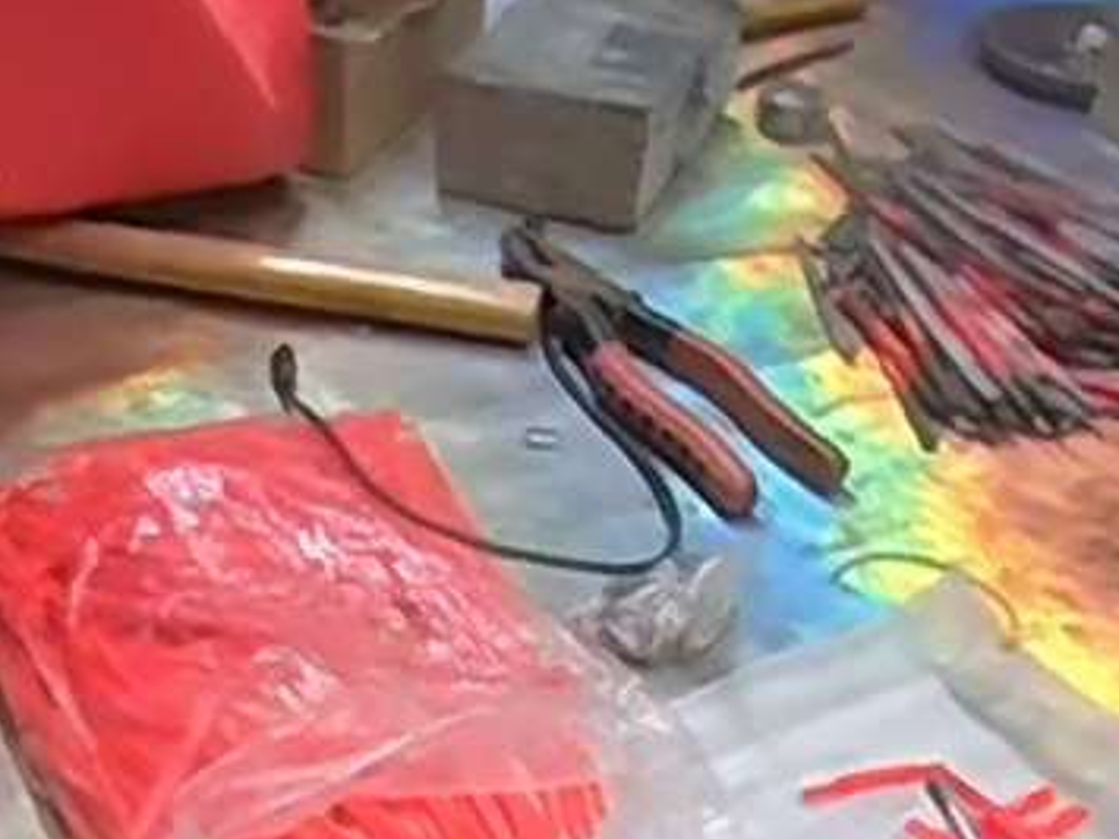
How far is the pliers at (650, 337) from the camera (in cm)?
73.8
